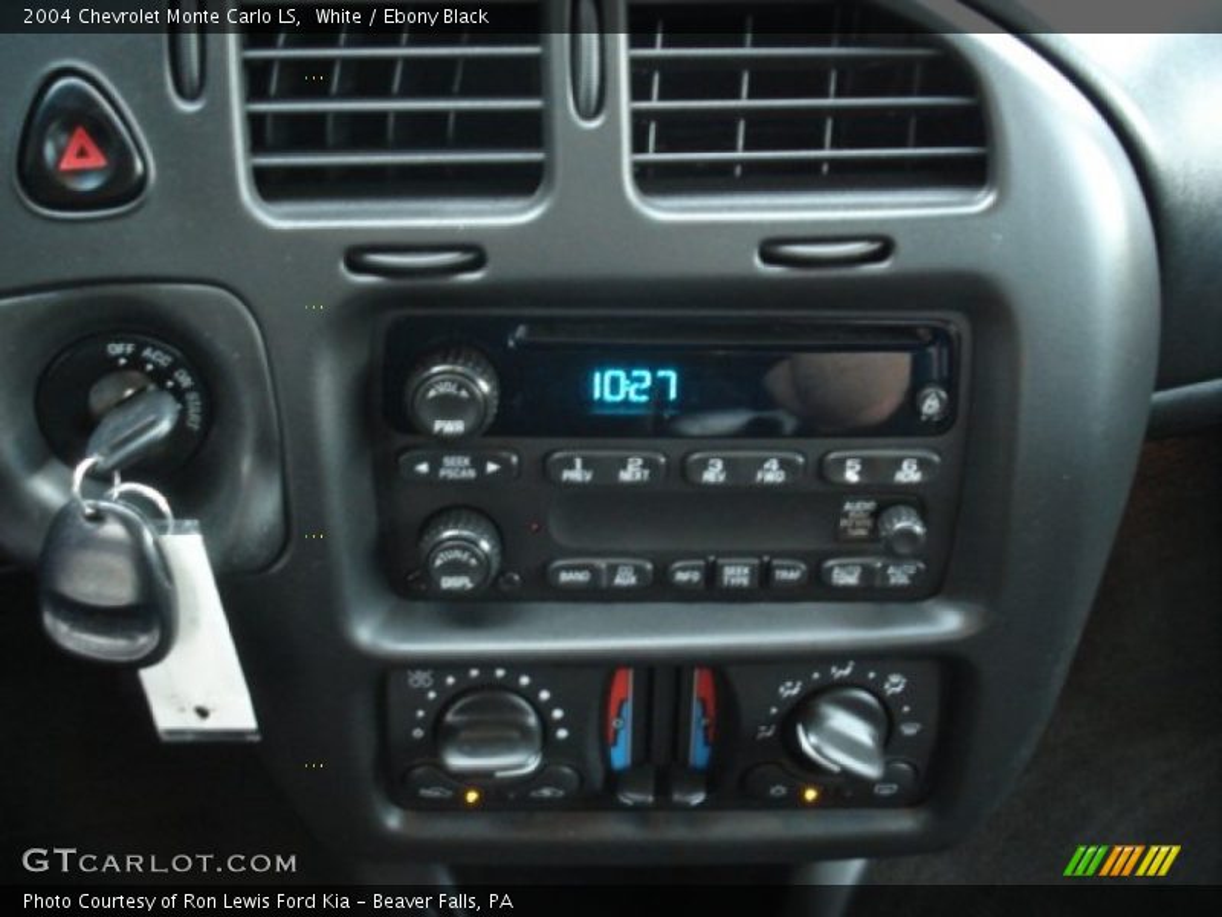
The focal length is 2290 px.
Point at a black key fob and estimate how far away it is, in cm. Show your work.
Pixel: (106, 586)
Edges: (75, 500), (135, 665)
Size in the image = √((135 - 75)² + (665 - 500)²) = 176 px
Physical size ≈ 5.4 cm
Distance = focal length · physical size / size in the image = 2290 · 5.4 / 176 = 70.3 cm
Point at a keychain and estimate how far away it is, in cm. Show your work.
Pixel: (142, 586)
Edges: (90, 439), (197, 738)
Size in the image = √((197 - 90)² + (738 - 439)²) = 318 px
Physical size ≈ 10.0 cm
Distance = focal length · physical size / size in the image = 2290 · 10.0 / 318 = 72.0 cm
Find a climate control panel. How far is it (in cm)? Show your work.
Pixel: (662, 737)
Edges: (391, 737), (937, 732)
Size in the image = √((937 - 391)² + (737 - 732)²) = 546 px
Physical size ≈ 19.3 cm
Distance = focal length · physical size / size in the image = 2290 · 19.3 / 546 = 80.9 cm
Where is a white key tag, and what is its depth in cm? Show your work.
Pixel: (197, 653)
Edges: (182, 520), (208, 740)
Size in the image = √((208 - 182)² + (740 - 520)²) = 222 px
Physical size ≈ 7.3 cm
Distance = focal length · physical size / size in the image = 2290 · 7.3 / 222 = 75.3 cm
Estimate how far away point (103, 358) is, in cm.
74.0
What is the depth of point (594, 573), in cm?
76.6
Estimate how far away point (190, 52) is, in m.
0.698
